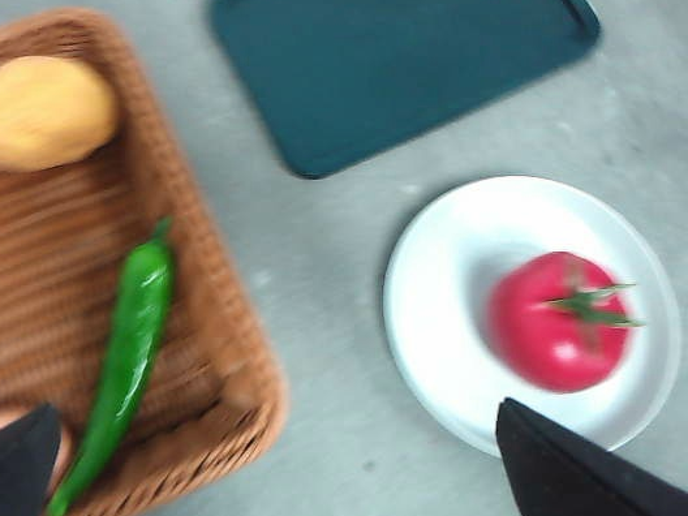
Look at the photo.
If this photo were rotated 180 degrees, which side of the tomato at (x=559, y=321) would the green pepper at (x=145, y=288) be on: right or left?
right
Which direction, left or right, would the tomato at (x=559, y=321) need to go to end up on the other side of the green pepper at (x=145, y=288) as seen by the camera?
left
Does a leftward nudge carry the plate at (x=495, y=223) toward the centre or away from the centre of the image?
toward the centre
